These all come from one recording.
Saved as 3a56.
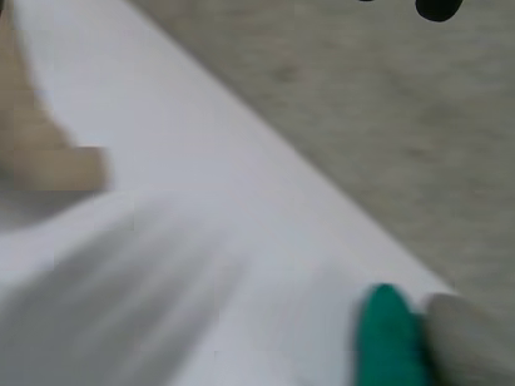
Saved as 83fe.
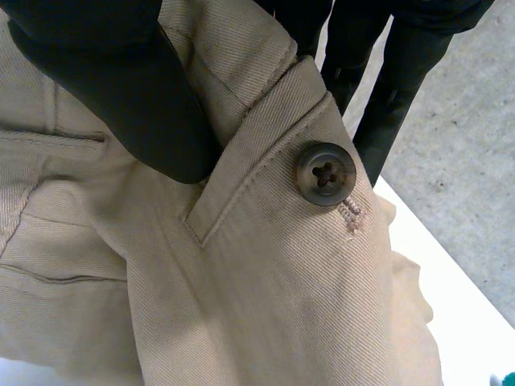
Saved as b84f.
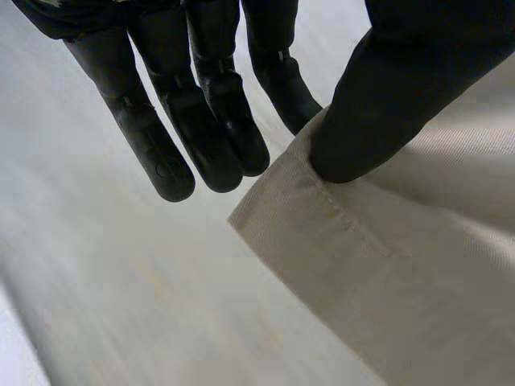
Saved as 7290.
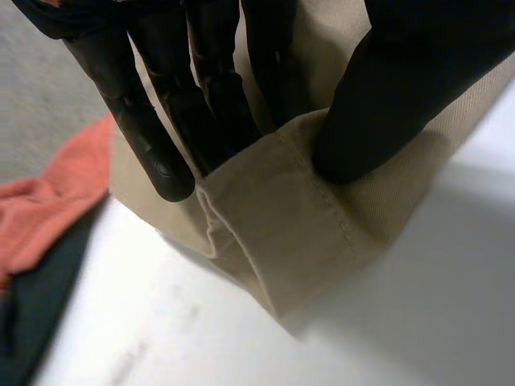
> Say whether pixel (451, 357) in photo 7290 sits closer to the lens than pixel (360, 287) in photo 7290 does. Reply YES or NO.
YES
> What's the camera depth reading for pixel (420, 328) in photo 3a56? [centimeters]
about 41.3 cm
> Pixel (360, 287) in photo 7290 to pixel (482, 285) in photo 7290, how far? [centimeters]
about 5.7 cm
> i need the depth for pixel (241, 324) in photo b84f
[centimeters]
about 57.1 cm
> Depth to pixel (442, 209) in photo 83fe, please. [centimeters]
about 61.5 cm
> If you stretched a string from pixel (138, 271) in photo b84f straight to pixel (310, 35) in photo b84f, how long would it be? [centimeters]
about 57.8 cm
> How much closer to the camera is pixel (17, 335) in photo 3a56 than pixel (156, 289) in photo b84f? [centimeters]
29.6 cm
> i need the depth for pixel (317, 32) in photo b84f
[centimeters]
about 63.5 cm
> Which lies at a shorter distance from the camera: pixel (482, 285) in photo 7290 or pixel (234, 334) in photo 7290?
pixel (482, 285) in photo 7290
